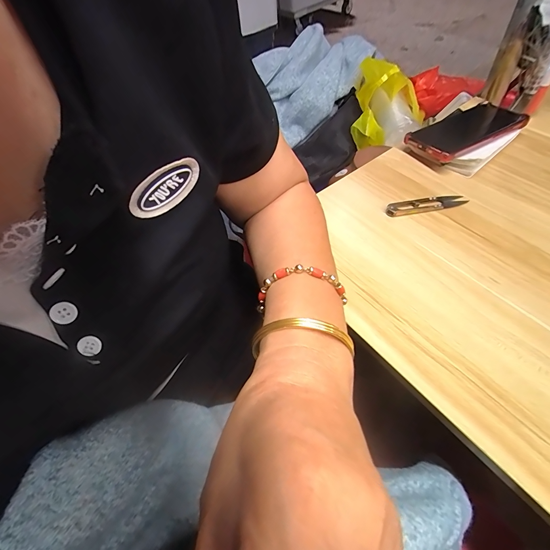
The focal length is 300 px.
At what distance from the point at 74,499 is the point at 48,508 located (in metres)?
0.012

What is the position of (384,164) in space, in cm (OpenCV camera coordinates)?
(15.9, -16.0, 43.6)

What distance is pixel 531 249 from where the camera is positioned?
0.333m

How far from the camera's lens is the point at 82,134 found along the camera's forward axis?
0.123m

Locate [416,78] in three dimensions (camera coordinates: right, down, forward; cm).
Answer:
(29.3, -40.7, 62.4)

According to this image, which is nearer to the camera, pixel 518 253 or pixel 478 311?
pixel 478 311

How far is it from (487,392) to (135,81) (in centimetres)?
32.5

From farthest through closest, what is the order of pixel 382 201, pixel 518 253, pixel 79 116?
pixel 382 201 → pixel 518 253 → pixel 79 116

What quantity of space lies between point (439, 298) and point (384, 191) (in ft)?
0.557

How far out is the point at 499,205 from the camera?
373 millimetres

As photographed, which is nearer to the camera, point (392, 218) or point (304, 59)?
point (392, 218)

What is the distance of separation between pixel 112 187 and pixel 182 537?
0.210m

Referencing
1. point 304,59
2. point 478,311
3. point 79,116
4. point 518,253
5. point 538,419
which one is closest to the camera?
point 79,116

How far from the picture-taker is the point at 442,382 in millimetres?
262

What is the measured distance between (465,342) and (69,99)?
0.330 metres

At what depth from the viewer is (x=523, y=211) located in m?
0.362

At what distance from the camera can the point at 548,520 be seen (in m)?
0.210

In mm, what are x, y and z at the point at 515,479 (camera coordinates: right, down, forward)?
(174, 149, 219)

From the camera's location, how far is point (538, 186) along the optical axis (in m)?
0.385

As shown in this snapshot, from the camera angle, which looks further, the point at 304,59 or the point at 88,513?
the point at 304,59

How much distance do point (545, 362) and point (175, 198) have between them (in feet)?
1.096

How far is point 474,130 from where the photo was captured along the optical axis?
1.885 feet

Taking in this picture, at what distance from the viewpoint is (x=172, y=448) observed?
0.227m
